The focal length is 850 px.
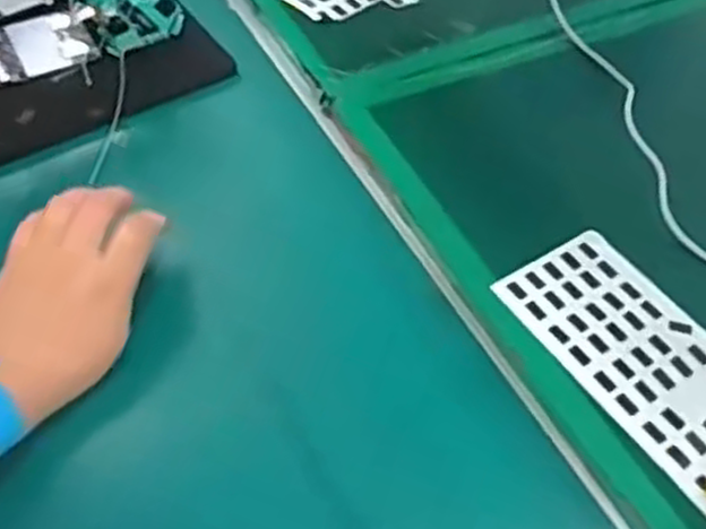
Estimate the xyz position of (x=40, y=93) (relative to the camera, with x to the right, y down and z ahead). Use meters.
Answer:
(-0.226, -0.125, 0.646)

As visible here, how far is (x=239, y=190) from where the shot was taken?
60.3cm

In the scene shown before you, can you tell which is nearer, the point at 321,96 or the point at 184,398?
the point at 184,398

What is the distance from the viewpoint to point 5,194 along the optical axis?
612 mm

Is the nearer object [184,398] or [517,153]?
[184,398]

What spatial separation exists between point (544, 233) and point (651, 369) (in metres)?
0.13

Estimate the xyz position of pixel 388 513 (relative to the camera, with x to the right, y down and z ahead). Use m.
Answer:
(0.021, 0.139, 0.471)

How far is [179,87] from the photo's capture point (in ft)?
2.15

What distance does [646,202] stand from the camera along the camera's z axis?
576 mm

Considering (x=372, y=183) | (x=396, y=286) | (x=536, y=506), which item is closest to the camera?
(x=536, y=506)

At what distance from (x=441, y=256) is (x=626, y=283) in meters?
0.12

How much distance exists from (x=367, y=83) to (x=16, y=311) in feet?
1.00

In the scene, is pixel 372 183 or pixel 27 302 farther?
pixel 372 183

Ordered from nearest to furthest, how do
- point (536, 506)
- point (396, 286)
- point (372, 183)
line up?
point (536, 506) → point (396, 286) → point (372, 183)

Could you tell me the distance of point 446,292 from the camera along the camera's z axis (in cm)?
53.5

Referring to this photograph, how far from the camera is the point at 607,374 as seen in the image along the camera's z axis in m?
0.49

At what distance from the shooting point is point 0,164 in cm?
62.0

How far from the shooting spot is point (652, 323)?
0.51m

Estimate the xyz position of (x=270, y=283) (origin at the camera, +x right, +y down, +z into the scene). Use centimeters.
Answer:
(-5.1, 1.2, 55.3)

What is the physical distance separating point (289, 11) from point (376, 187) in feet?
0.64

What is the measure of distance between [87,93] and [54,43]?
0.194ft

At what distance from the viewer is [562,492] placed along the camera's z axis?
18.02 inches

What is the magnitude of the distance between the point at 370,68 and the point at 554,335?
0.894 feet
